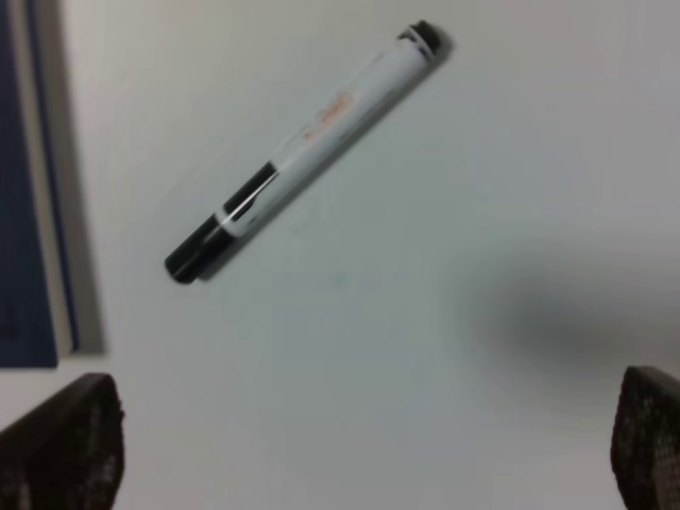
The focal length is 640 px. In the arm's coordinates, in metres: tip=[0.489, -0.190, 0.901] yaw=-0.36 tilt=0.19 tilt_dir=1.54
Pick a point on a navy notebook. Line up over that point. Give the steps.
Navy notebook: at (38, 328)
Going straight down, the gripper lands at: (371, 252)
Offset right in the picture: about -0.138 m
Offset up in the picture: about -0.028 m
Picture right, in the arm's axes = (cos(yaw), sin(yaw)) = (cos(-0.36), sin(-0.36)) = (0.936, -0.352)
Picture up, in the arm's axes = (-sin(yaw), cos(yaw)) = (0.352, 0.936)
Move = offset right * picture right + offset up * picture up = -0.138 * (0.936, -0.352) + (-0.028) * (0.352, 0.936) = (-0.139, 0.022) m
New position = tip + move = (0.489, -0.190) + (-0.139, 0.022) = (0.350, -0.168) m
Distance to move = sqrt((-0.139)^2 + 0.022^2) = 0.141 m
Lined up before the move (within 0.02 m)? 0.141 >= 0.02, so no
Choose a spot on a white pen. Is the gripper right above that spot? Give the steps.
White pen: at (395, 68)
Going straight down, the gripper lands at: (371, 252)
Offset right in the picture: about 0.010 m
Offset up in the picture: about 0.074 m
Picture right, in the arm's axes = (cos(yaw), sin(yaw)) = (cos(-0.36), sin(-0.36)) = (0.936, -0.352)
Picture up, in the arm's axes = (-sin(yaw), cos(yaw)) = (0.352, 0.936)
Move = offset right * picture right + offset up * picture up = 0.010 * (0.936, -0.352) + 0.074 * (0.352, 0.936) = (0.035, 0.066) m
New position = tip + move = (0.489, -0.190) + (0.035, 0.066) = (0.524, -0.124) m
Distance to move = sqrt(0.035^2 + 0.066^2) = 0.075 m
Lined up (within 0.02 m)? 0.075 >= 0.02, so no
